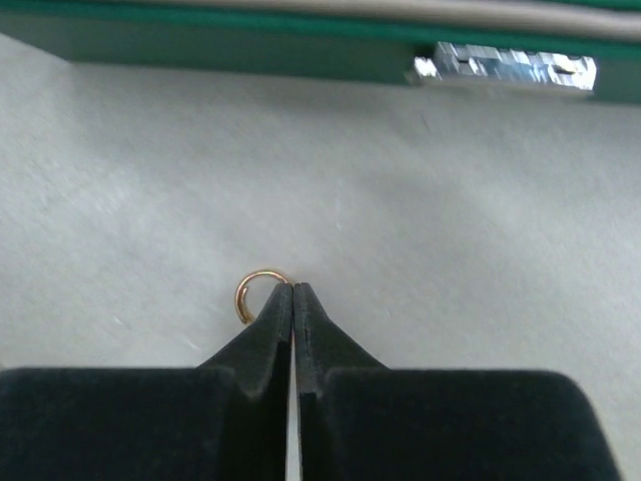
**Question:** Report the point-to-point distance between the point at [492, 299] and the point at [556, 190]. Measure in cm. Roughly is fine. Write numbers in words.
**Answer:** four centimetres

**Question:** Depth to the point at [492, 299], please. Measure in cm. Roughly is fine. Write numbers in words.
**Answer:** sixteen centimetres

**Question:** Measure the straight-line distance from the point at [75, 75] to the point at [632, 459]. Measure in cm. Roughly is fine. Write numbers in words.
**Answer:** twenty-five centimetres

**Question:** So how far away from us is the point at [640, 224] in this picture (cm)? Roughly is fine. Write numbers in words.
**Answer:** sixteen centimetres

